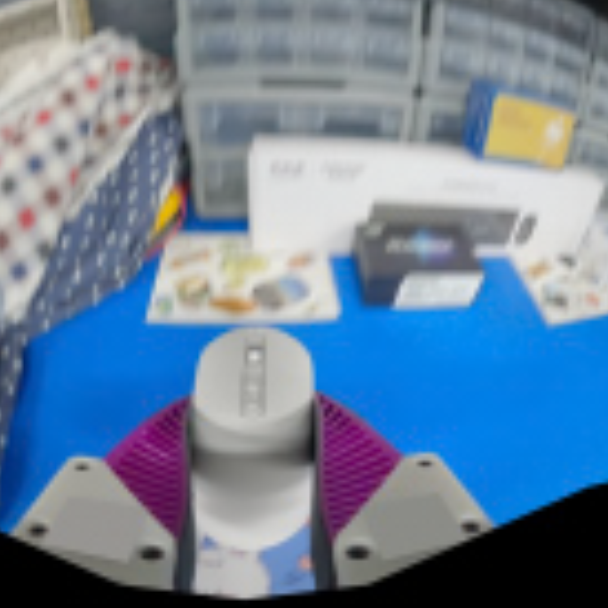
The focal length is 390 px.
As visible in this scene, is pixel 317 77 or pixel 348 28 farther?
pixel 317 77

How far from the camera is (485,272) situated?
485 mm

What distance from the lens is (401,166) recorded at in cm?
40.6

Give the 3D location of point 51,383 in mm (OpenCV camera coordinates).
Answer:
(-248, 90, 326)

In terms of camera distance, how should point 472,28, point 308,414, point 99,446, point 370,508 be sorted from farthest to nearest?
point 472,28 > point 99,446 > point 308,414 > point 370,508

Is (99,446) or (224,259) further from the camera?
(224,259)

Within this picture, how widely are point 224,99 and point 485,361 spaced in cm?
41.8

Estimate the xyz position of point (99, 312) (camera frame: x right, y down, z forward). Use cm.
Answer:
(-22.8, 1.6, 39.6)

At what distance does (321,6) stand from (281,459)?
419 mm

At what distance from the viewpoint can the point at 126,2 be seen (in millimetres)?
399

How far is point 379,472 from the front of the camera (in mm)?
103

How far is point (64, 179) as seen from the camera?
326 millimetres

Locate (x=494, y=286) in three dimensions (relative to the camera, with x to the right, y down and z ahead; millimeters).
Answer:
(254, -15, 470)

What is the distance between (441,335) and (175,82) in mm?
464

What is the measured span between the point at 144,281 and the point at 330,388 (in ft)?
0.82

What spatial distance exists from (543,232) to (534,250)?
0.03 metres

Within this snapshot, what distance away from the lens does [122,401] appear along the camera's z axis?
32.8 cm

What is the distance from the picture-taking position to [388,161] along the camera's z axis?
402 millimetres

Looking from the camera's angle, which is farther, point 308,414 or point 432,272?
point 432,272

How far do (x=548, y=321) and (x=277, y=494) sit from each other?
1.432ft

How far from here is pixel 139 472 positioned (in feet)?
0.32

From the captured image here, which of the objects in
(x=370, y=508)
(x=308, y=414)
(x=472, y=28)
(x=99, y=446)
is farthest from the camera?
(x=472, y=28)

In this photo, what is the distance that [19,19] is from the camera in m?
0.35
